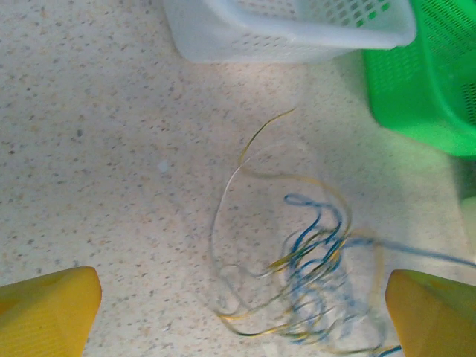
L/R of the green basket at pixel (422, 82) w.r.t. gripper: right
tip-to-white basket at pixel (285, 31) offset (cm): right by 2.6 / up by 7.3 / forward by 14.0
Fingers up or down in cam image for the green basket at pixel (422, 82): up
